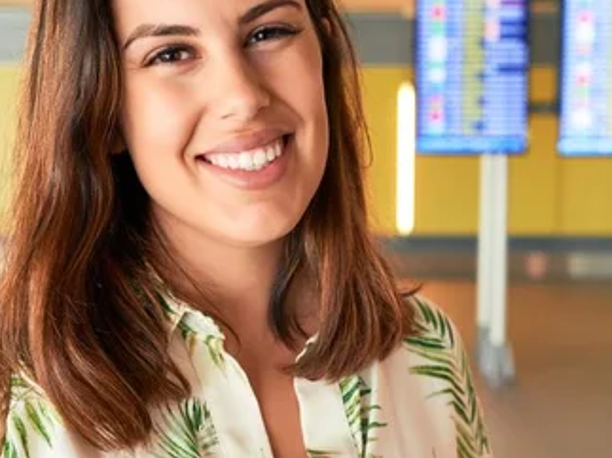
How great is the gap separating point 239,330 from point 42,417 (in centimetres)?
27

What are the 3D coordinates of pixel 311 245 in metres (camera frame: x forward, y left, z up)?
(1.37, -0.01, -0.02)

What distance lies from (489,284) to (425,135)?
48.4 inches

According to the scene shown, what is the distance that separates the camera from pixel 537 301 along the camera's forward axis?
326 inches

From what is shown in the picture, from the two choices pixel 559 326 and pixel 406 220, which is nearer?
pixel 559 326

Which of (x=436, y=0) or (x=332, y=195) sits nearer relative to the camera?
(x=332, y=195)

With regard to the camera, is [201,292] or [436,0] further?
[436,0]

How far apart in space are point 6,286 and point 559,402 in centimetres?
451

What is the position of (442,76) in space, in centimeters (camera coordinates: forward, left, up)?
(554, -71, 80)

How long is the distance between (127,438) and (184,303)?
0.17 meters

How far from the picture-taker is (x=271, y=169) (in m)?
1.14

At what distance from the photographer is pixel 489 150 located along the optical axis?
5.59m

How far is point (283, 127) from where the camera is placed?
115cm

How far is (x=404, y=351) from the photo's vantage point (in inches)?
53.6

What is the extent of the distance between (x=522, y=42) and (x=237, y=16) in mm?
4660

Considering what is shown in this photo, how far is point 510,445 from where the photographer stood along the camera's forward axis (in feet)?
15.1

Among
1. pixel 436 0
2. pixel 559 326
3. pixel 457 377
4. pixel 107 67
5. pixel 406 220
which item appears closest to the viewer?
pixel 107 67

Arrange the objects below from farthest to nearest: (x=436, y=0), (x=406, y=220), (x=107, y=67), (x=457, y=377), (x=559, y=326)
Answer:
(x=406, y=220), (x=559, y=326), (x=436, y=0), (x=457, y=377), (x=107, y=67)

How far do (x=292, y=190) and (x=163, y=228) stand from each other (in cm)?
19

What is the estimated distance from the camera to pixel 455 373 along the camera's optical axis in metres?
1.38

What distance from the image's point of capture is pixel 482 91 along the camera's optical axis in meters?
5.55

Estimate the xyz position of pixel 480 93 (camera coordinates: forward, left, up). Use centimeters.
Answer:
(555, -92, 71)

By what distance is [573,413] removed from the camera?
5.11m
